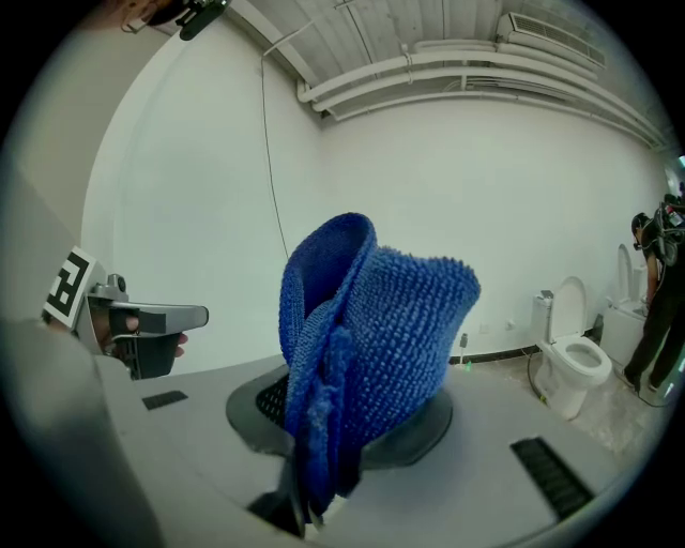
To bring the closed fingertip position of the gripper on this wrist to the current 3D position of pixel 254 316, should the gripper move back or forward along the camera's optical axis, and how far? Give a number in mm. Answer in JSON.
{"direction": "forward", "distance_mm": 531}

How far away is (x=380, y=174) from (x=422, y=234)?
653mm

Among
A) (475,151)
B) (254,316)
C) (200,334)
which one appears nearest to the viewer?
(200,334)

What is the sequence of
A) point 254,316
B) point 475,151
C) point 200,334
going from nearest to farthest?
point 200,334, point 254,316, point 475,151

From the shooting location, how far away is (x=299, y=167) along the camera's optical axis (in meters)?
1.056

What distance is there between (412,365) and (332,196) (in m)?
1.648

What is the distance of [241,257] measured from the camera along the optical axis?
0.607 meters

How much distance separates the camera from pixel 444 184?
1125 millimetres

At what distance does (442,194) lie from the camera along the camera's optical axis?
1.144 m

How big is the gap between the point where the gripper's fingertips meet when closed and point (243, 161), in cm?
88.6

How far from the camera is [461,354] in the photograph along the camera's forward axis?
116.5 cm

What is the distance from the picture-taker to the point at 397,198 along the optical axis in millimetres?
1284

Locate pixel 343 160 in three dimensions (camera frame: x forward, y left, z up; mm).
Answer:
(1420, -1, 1100)

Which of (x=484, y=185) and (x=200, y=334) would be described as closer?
(x=200, y=334)

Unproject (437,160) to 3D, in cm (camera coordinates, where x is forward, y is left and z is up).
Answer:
(111.5, -81.2, 95.6)

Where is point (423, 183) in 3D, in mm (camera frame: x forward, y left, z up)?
(1189, -680, 740)

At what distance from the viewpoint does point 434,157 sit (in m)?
1.122

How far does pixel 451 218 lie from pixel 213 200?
152.9cm

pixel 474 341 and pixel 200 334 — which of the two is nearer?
pixel 200 334

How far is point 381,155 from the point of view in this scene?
128.5 cm

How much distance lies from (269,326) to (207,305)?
0.313 meters

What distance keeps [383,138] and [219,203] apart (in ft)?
4.951

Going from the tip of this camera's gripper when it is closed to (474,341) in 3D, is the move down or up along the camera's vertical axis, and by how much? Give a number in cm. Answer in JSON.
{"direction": "down", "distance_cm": 58.5}

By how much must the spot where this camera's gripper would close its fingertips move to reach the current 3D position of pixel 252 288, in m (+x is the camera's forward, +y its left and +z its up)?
(0.538, 0.386, -0.023)

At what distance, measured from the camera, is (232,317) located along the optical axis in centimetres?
54.2

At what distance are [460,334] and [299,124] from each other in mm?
2286

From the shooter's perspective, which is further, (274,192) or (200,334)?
(274,192)
